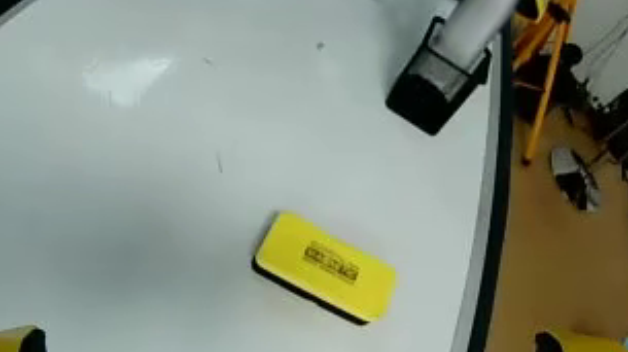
Tell me how long the eraser seen at (x=326, y=270) is, end to end.
About 4.4 in.
Say the depth of the eraser seen at (x=326, y=270).
About 12.6 in.
From the camera, how far is the holder seen at (x=439, y=83)?
About 17.4 in.
